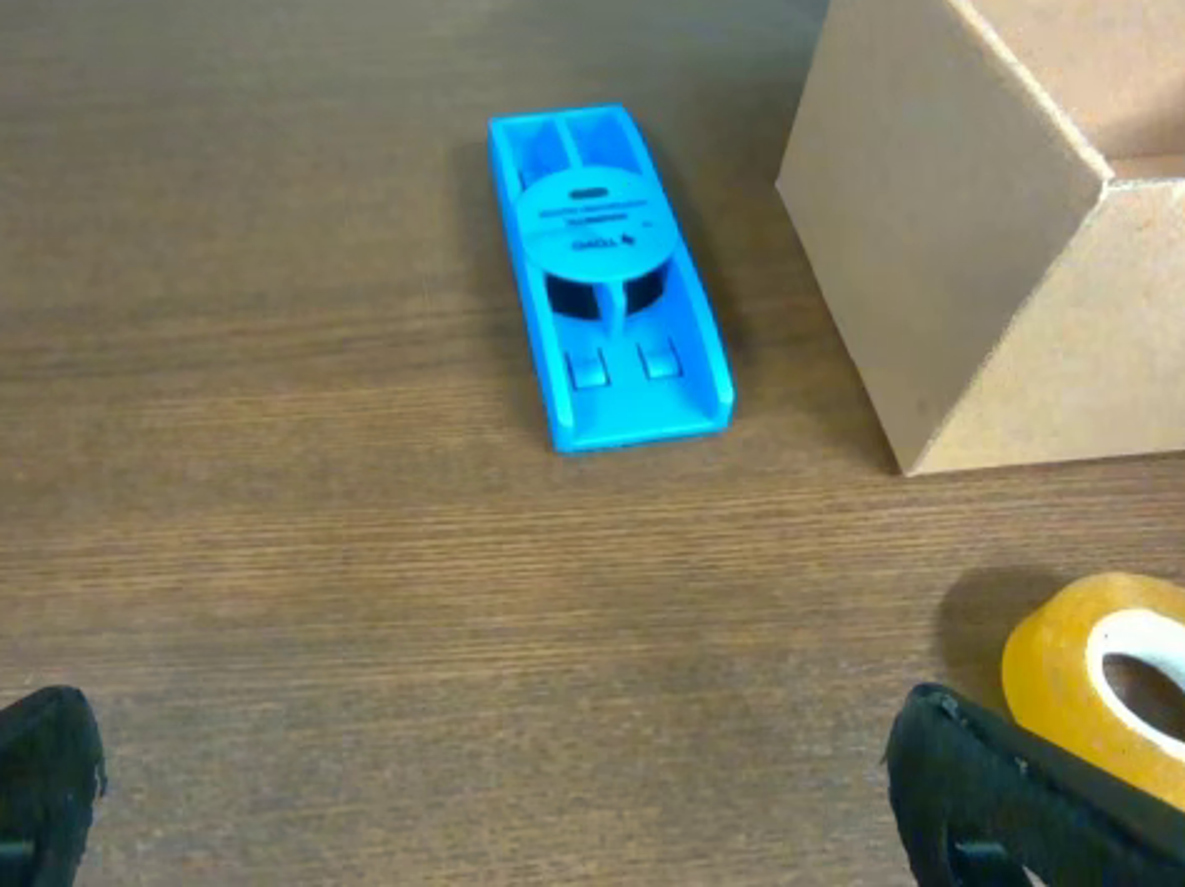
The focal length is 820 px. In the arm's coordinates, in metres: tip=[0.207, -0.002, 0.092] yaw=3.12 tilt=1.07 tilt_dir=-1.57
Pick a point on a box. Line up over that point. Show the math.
Box: at (1043, 176)
Going straight down, the gripper lands at: (517, 858)
Offset right in the image ≈ 0.112 m
Offset up in the image ≈ 0.113 m
Image right, in the arm's axes = (cos(yaw), sin(yaw)) = (cos(3.12), sin(3.12)) = (-1.000, 0.022)
Image up, in the arm's axes = (-sin(yaw), cos(yaw)) = (-0.022, -1.000)
Move = offset right * image right + offset up * image up = 0.112 * (-1.000, 0.022) + 0.113 * (-0.022, -1.000) = (-0.114, -0.111) m
Goal = tip + move = (0.207, -0.002) + (-0.114, -0.111) = (0.093, -0.113) m
Length of the move = sqrt((-0.114)^2 + (-0.111)^2) = 0.159 m
Already lined up (within 0.02 m)? 0.159 >= 0.02, so no
